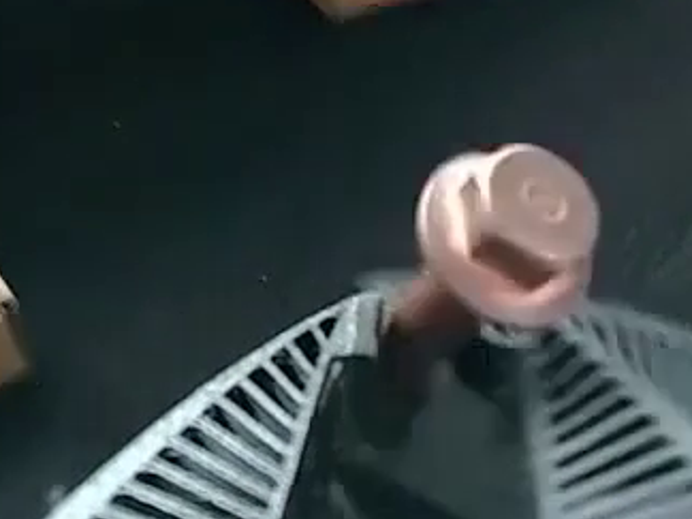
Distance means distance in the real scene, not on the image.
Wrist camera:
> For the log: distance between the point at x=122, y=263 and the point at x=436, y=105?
The vector from the point at x=122, y=263 to the point at x=436, y=105 has a length of 15.1cm.
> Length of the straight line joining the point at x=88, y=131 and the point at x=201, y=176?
The distance from the point at x=88, y=131 to the point at x=201, y=176 is 4.8cm.
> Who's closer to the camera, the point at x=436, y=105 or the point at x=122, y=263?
Measured from the camera, the closer of the point at x=436, y=105 and the point at x=122, y=263 is the point at x=122, y=263.
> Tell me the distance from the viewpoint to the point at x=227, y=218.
The point at x=227, y=218 appears at a camera distance of 37.1cm.
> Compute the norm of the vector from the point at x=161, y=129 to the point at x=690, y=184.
In the real scene, the point at x=161, y=129 and the point at x=690, y=184 are separated by 22.5cm, point to point.
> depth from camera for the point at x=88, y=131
From where the picture was taken, the point at x=88, y=131 is about 38.7cm away.
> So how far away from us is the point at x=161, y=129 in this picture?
The point at x=161, y=129 lies at roughly 39.3cm from the camera.
